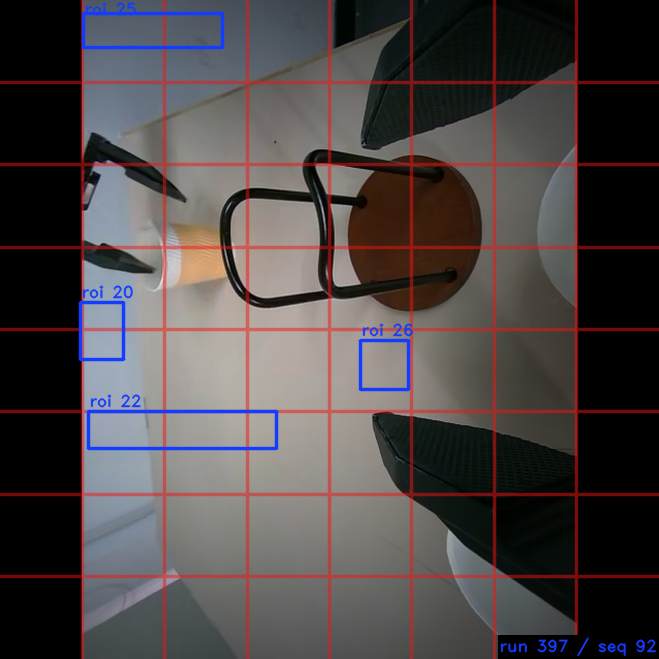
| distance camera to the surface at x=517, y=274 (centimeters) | 22.8 |
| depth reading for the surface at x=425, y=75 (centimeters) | 7.4 |
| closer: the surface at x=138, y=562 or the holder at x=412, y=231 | holder at x=412, y=231 |
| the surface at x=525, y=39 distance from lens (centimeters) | 6.5 |
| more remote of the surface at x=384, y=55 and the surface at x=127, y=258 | surface at x=127, y=258 |
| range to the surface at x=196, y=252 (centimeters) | 38.8 |
